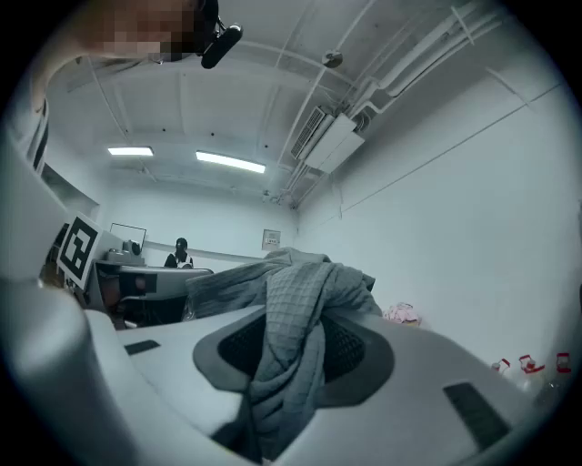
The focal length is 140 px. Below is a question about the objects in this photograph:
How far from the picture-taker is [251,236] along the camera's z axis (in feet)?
11.252

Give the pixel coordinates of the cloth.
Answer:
(292, 337)

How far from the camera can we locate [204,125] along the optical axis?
1829mm

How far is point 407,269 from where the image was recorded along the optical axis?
109.9 centimetres

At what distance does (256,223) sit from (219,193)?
4.242 feet

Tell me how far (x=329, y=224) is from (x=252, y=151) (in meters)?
2.146

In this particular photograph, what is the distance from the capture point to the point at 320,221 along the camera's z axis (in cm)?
280.3

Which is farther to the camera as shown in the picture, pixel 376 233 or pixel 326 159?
pixel 326 159

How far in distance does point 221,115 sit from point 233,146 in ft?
2.302

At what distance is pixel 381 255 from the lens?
1.422m

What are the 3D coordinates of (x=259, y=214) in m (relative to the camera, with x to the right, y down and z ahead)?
(-0.899, -0.584, 3.615)

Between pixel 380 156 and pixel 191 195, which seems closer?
pixel 380 156

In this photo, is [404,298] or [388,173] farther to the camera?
[388,173]

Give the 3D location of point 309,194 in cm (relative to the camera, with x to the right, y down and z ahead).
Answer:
(41.5, -105.0, 336.4)

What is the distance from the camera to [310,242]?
3094 millimetres

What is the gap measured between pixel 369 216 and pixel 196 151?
9.211 ft

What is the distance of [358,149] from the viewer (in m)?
1.963

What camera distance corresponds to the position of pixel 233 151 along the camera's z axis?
97.68 inches
